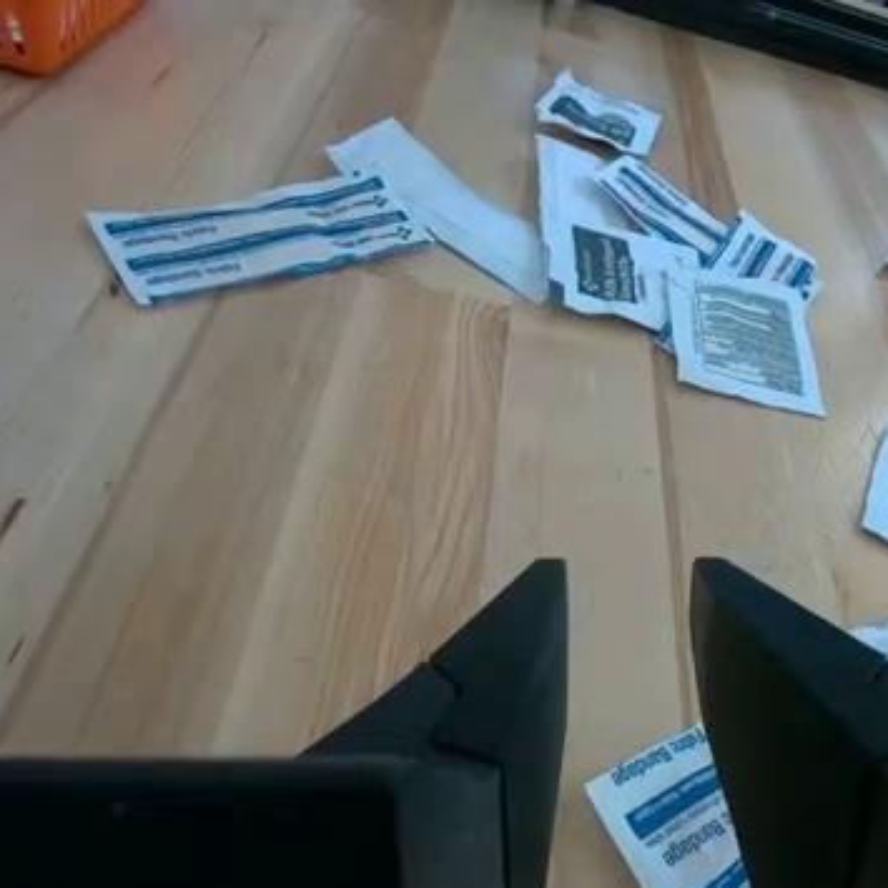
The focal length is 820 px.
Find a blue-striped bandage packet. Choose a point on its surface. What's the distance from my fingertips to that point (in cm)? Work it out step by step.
Where the fingertips would meet: at (635, 601), depth ≈ 11.0 cm
Blue-striped bandage packet: at (312, 227), depth ≈ 24.1 cm
Forward = object depth − fingertip depth = 24.1 − 11.0 = 13.1 cm
Right of the fingertips ≈ -8.4 cm
Down from the fingertips ≈ -8.8 cm
Total distance = √(forward² + right² + down²) = √(13.1² + (-8.4)² + (-8.8)²) = 17.9 cm
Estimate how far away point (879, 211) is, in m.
0.36
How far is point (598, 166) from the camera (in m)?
0.31
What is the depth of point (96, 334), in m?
0.19
